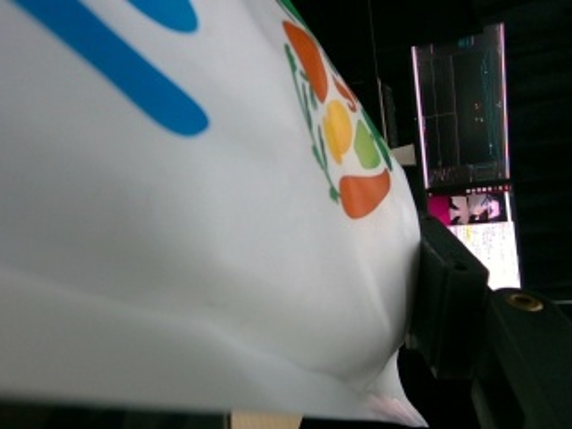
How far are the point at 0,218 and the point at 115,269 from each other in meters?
0.01

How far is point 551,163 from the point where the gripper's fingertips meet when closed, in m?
2.88

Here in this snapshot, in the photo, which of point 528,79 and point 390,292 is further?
point 528,79

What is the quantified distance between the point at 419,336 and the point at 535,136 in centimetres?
285.1

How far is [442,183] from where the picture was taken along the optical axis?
2.52m

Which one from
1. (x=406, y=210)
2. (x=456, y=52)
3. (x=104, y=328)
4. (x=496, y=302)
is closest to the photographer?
(x=104, y=328)

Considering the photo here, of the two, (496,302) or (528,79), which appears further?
(528,79)

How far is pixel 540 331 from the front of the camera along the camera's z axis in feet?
0.20

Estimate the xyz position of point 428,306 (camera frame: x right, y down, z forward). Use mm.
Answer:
(31, 20, 85)

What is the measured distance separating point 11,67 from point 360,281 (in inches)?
2.48

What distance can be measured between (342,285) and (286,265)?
0.01m

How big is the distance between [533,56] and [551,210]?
97.8cm

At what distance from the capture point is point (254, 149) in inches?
2.51

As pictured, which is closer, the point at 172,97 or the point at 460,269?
the point at 172,97

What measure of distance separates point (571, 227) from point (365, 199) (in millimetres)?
2981

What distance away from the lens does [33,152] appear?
0.04m

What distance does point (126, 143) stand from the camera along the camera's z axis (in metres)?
0.05

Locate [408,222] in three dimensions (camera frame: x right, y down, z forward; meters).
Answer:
(0.030, 0.002, 0.093)

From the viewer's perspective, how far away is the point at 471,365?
0.08 metres

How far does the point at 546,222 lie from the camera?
2.47 m

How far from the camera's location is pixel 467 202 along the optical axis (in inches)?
98.16

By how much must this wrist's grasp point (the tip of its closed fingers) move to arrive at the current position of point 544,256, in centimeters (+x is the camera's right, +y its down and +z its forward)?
(169.8, 27.2, 237.8)

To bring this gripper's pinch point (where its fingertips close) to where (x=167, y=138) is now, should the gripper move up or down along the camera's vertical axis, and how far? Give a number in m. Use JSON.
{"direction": "up", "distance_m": 0.017}

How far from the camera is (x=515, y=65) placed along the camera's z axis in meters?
2.35

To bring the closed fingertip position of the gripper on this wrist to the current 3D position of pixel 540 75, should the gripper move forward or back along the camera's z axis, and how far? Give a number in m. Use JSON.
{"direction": "forward", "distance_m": 2.218}

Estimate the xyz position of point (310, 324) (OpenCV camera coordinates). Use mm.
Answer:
(4, 19, 68)

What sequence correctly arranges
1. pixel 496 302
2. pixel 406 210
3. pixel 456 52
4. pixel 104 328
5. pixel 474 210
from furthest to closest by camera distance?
pixel 474 210, pixel 456 52, pixel 406 210, pixel 496 302, pixel 104 328
